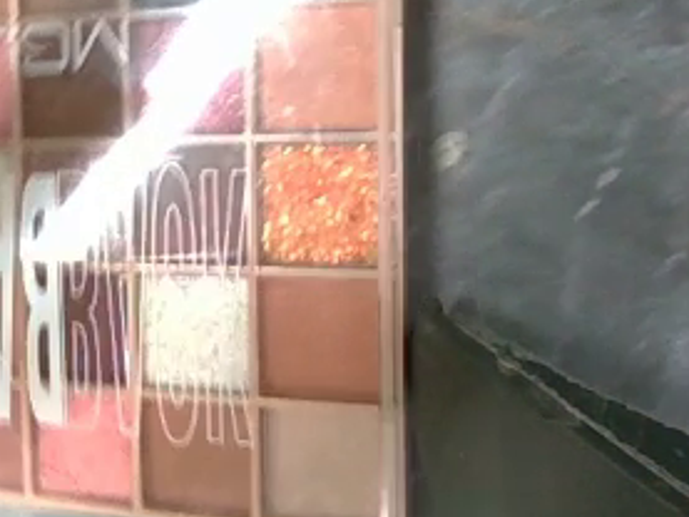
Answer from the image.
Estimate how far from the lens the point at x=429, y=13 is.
Approx. 15.5 cm.
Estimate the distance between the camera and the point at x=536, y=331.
Approx. 15.7 cm.
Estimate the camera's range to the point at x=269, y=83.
Approx. 16.0 cm.
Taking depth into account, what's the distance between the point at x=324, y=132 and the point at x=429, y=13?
Approx. 2.2 cm.
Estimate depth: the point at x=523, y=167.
Approx. 15.5 cm.
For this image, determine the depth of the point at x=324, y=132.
Approx. 15.9 cm.
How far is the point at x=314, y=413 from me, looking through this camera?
Approx. 16.4 cm.
